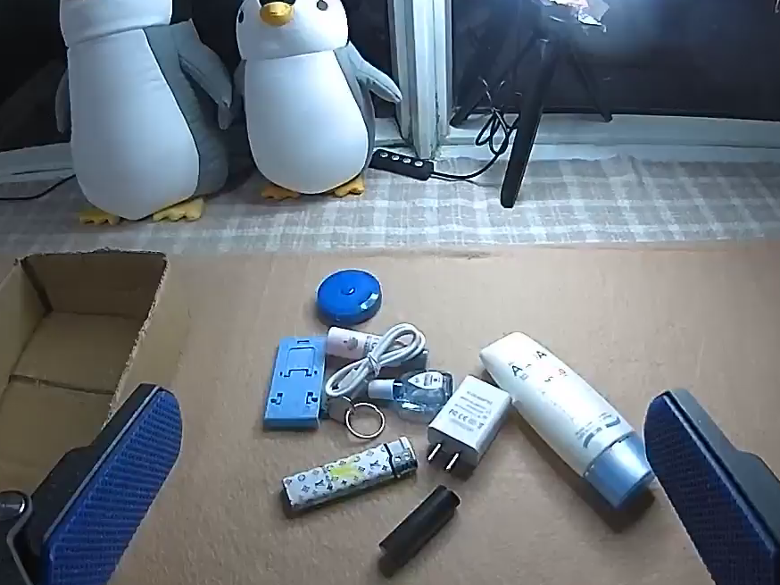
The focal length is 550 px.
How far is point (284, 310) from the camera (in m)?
0.43
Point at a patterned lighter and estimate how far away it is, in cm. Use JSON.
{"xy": [351, 475], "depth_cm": 30.4}
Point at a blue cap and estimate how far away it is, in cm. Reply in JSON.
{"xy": [618, 475], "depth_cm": 27.6}
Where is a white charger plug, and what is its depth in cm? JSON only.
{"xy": [464, 427], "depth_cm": 31.4}
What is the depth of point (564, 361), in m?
0.37
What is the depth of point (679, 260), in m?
0.45
